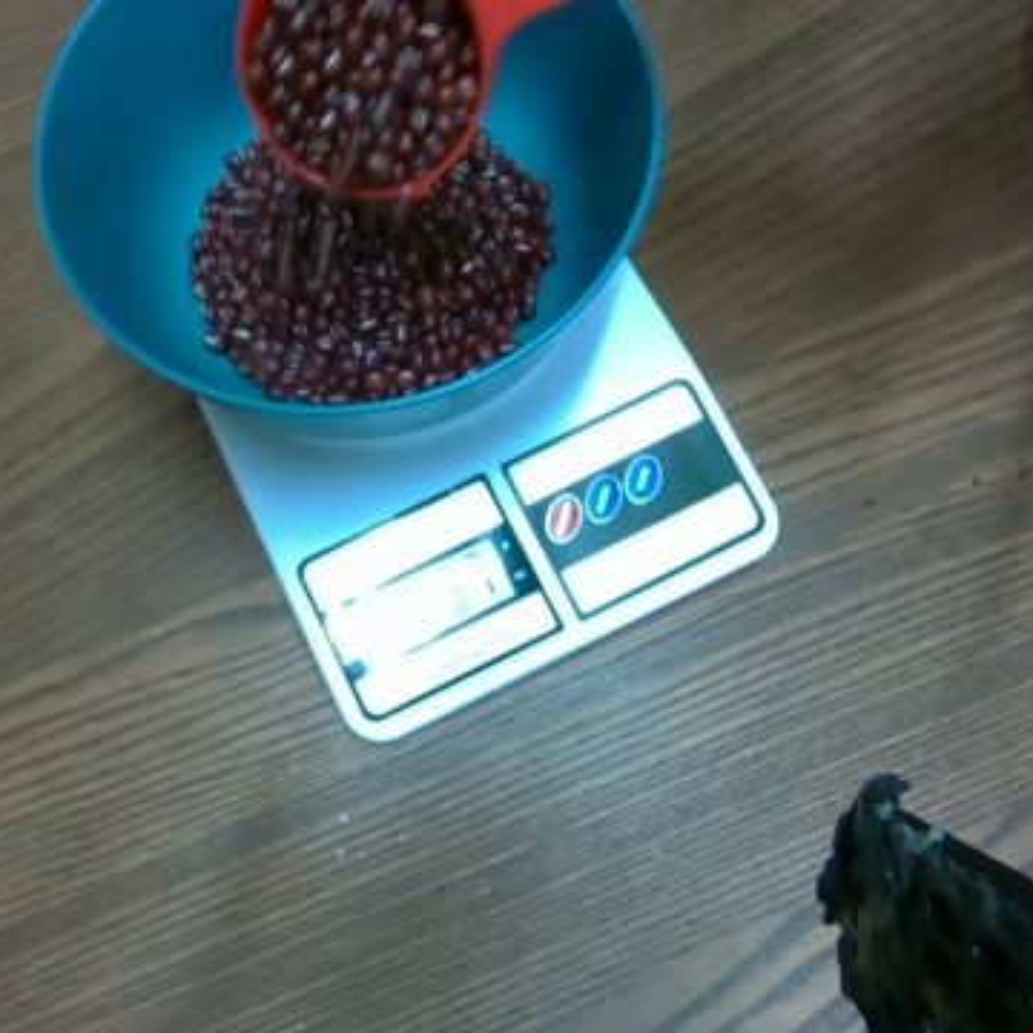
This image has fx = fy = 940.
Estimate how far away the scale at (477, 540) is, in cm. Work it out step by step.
Physical size ≈ 15.1 cm
Edge pixels: (279, 580), (704, 384)
Size in the image = √((704 − 279)² + (580 − 384)²) = 468 px
Depth = focal length × physical size / size in the image = 940 × 15.1 / 468 = 30.3 cm
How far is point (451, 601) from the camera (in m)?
0.294
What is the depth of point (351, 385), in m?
0.279
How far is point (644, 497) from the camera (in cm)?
29.8
